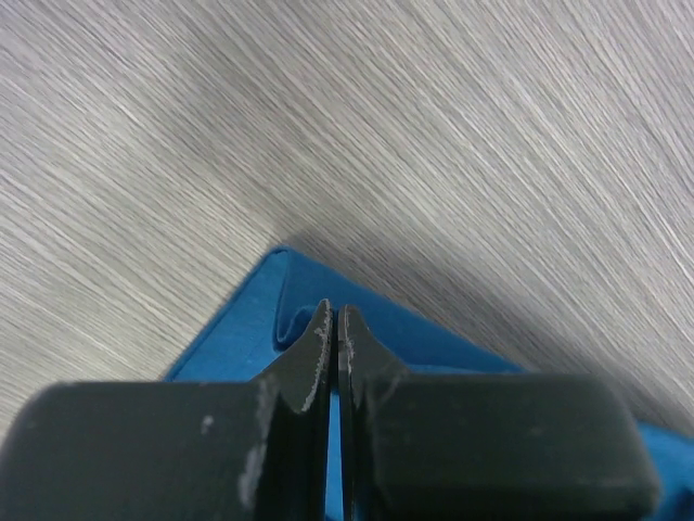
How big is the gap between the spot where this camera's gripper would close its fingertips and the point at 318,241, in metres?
0.08

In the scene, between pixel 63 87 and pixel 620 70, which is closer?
pixel 63 87

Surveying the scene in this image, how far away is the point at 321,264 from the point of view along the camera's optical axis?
22.5cm

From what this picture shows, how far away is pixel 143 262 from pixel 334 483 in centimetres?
17.7

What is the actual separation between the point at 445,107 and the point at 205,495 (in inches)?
8.26

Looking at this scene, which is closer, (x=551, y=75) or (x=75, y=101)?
(x=75, y=101)

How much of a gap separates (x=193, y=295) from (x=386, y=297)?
103mm

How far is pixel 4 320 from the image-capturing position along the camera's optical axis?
0.21 metres

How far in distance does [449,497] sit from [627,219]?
0.27 metres

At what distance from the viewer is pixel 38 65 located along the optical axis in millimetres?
178

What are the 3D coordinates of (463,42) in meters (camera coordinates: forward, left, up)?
(0.200, -0.055, 0.104)

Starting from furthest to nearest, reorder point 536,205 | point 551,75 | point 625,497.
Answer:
point 536,205, point 551,75, point 625,497

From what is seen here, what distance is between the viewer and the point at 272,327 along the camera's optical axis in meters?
0.23

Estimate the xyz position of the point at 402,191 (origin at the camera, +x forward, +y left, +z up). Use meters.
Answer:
(0.219, -0.028, 0.037)

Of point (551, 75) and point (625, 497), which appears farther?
point (551, 75)

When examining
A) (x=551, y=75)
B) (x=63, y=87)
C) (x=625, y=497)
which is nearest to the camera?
(x=625, y=497)

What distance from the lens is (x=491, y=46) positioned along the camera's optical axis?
20.2 centimetres

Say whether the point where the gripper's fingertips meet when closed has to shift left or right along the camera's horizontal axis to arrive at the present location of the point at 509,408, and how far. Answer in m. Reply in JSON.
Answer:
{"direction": "right", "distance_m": 0.016}

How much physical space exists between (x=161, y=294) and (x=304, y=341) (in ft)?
0.46

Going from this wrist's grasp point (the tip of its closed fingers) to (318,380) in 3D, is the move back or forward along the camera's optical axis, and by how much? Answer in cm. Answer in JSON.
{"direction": "back", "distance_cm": 6.6}

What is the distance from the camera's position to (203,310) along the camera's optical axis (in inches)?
8.85

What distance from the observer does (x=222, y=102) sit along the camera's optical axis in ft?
0.63

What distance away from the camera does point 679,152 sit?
23.6 cm

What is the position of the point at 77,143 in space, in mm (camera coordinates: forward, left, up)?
(189, 122, 54)

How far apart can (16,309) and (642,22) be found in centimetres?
34.2

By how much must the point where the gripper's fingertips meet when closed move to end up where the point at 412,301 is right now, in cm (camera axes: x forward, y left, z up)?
(9.2, -4.0, -0.3)

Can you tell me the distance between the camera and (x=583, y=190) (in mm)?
235
